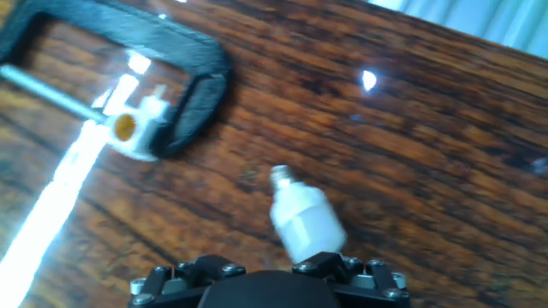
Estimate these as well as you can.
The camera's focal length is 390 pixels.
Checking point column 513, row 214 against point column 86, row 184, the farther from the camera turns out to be point column 86, row 184.
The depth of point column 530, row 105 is 35.5 cm.
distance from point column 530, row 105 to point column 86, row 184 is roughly 44.9 cm
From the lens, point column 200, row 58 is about 40.8 cm away.
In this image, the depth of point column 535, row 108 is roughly 35.4 cm.
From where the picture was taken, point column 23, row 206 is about 42.8 cm away.
